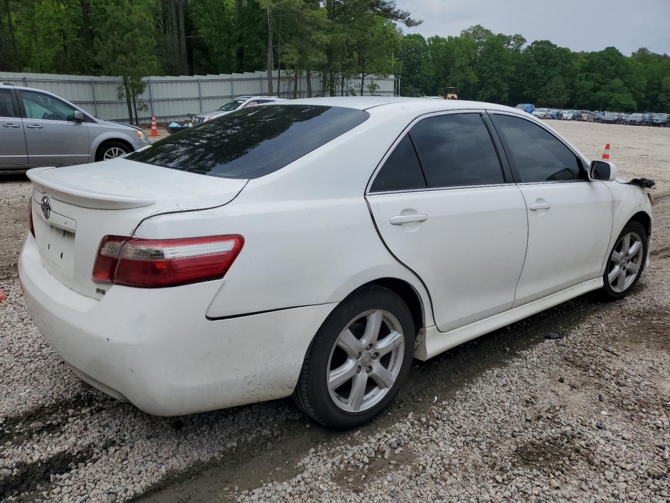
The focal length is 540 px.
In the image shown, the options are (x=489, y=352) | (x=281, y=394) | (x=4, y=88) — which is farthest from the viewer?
(x=4, y=88)

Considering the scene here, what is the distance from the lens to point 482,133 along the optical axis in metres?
3.35

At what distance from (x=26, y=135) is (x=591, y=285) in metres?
9.14

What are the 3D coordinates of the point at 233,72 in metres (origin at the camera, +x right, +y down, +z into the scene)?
(-9.16, -16.14, 48.34)

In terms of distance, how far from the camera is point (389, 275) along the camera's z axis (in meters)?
2.57

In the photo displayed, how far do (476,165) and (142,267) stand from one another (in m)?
2.04

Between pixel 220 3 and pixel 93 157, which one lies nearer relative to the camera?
pixel 93 157

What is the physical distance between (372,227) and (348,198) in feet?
0.58

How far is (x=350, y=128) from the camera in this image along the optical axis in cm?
271

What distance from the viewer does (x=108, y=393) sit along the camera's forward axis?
2.29m

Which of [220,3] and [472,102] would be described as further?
[220,3]

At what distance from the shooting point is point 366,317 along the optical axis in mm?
2613

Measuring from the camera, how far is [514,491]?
91.7 inches

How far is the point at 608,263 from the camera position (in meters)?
4.31

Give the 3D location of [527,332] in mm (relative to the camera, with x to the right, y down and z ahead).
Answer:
(1430, 605, 3992)

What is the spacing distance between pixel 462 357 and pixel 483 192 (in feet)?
3.72

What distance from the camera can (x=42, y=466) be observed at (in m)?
2.37

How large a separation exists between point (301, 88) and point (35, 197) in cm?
3917

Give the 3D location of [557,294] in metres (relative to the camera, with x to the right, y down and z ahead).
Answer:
(1.58, 0.31, 3.81)

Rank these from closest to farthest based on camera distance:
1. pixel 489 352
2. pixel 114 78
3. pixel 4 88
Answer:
pixel 489 352 < pixel 4 88 < pixel 114 78

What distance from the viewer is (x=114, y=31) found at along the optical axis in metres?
23.4

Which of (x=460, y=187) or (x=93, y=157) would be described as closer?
(x=460, y=187)

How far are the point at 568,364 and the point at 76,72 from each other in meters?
38.3
